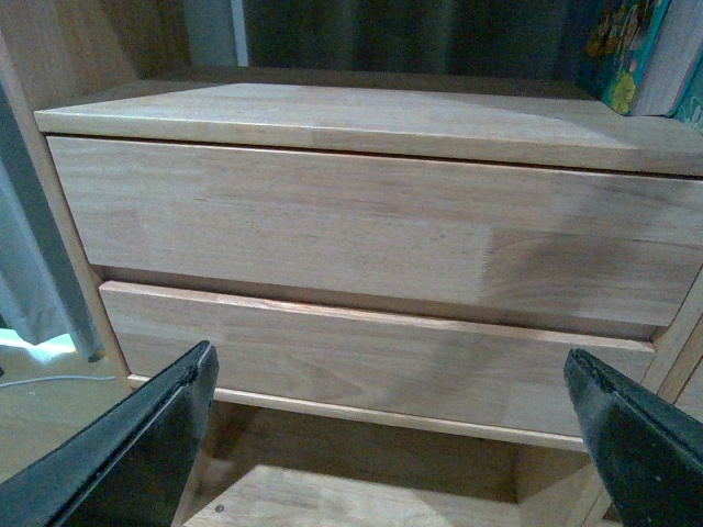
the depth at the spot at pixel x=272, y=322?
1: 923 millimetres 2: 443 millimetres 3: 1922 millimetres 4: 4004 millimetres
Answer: 2
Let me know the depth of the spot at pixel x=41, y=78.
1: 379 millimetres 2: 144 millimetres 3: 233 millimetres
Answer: 1
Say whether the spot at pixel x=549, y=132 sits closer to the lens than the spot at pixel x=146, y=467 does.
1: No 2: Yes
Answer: 1
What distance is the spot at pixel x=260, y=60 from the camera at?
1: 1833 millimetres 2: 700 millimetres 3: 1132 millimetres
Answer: 2
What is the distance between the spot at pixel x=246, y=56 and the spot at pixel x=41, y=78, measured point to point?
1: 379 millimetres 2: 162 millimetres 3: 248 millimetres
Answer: 1
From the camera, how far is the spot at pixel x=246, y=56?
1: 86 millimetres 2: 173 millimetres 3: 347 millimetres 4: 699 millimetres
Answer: 4
